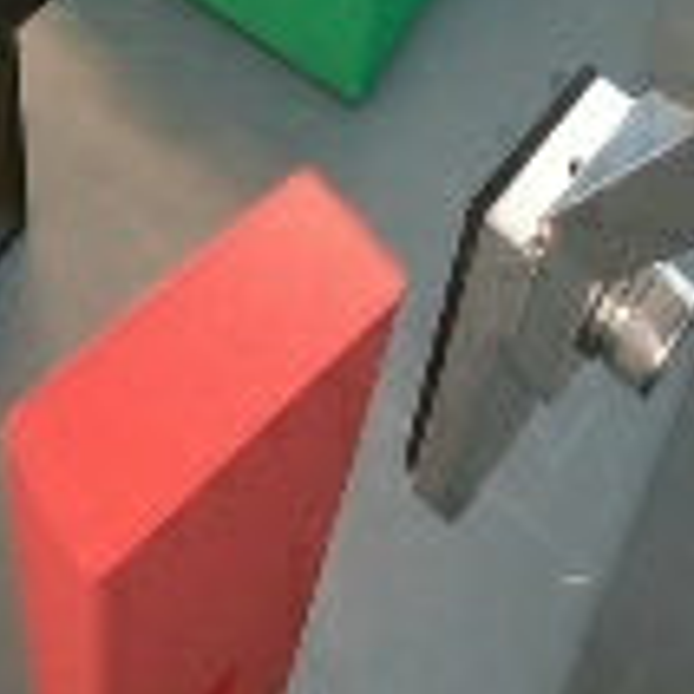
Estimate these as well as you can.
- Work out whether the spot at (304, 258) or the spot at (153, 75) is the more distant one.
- The spot at (153, 75).
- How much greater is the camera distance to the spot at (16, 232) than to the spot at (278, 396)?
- 0.187 metres.
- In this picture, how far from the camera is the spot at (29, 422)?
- 0.144 metres.
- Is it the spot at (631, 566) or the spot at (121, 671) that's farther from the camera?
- The spot at (631, 566).
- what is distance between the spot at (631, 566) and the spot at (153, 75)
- 0.213 metres.
